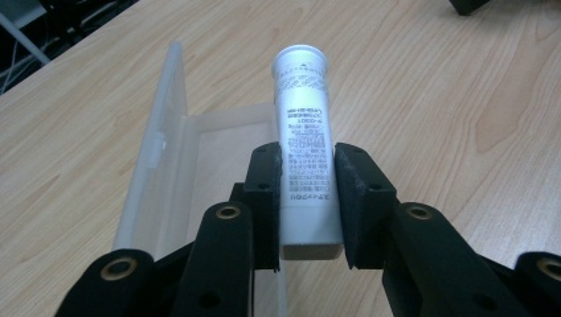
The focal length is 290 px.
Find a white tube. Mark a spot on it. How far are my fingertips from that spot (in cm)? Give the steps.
Where the fingertips would meet: at (305, 177), depth ≈ 11.4 cm
White tube: at (310, 219), depth ≈ 9.0 cm
Forward = object depth - fingertip depth = 9.0 - 11.4 = -2.4 cm
Right of the fingertips ≈ 0.0 cm
Down from the fingertips ≈ 1.2 cm
Straight-line distance = √(forward² + right² + down²) = √((-2.4)² + 0.0² + 1.2²) = 2.7 cm
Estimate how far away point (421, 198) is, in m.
0.182
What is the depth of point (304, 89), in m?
0.119
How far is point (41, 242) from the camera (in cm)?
22.1
